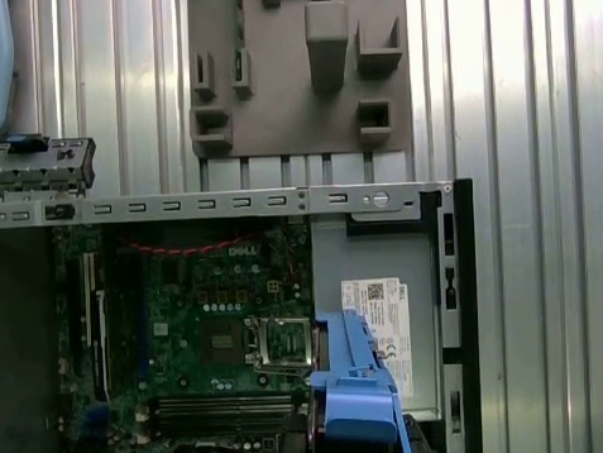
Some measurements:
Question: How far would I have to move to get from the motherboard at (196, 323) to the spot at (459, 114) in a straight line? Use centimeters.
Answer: ~31.7cm

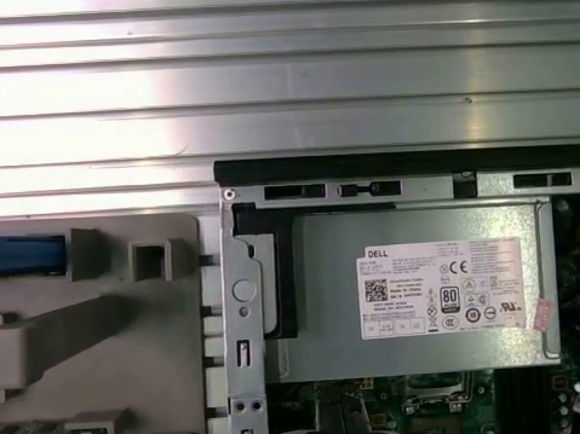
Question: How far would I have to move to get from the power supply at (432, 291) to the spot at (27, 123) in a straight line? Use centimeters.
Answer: ~33.9cm

